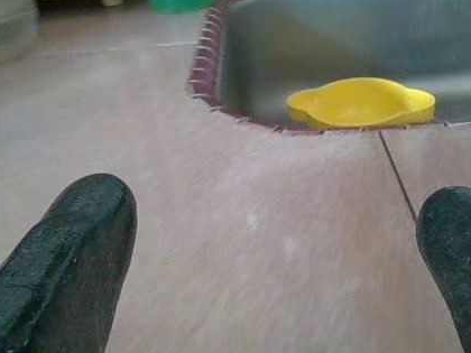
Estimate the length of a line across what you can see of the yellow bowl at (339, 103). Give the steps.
Real span ~ 14.0 cm
Edge pixels: (288, 107), (433, 96)
Span in the image = sqrt((433 - 288)**2 + (107 - 96)**2) = 145 px
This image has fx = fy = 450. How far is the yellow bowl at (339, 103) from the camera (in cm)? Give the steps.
Distance from the camera = focal length * real span / span in the image = 450 * 14.0 / 145 = 43.4 cm
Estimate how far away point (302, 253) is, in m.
0.161
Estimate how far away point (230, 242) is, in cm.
16.8
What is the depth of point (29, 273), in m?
0.065
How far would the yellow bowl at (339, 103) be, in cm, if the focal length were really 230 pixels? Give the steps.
Distance from the camera = focal length * real span / span in the image = 230 * 14.0 / 145 = 22.2 cm
